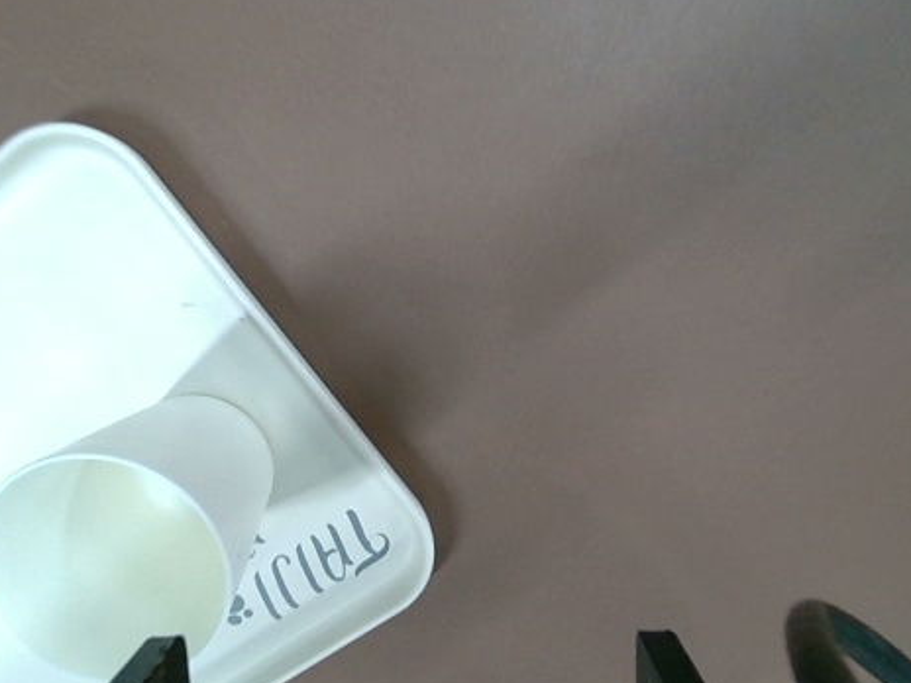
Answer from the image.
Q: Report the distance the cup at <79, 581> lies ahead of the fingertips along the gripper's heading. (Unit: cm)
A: 8.0 centimetres forward.
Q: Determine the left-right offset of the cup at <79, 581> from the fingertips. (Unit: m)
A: 0.112 metres to the left, roughly.
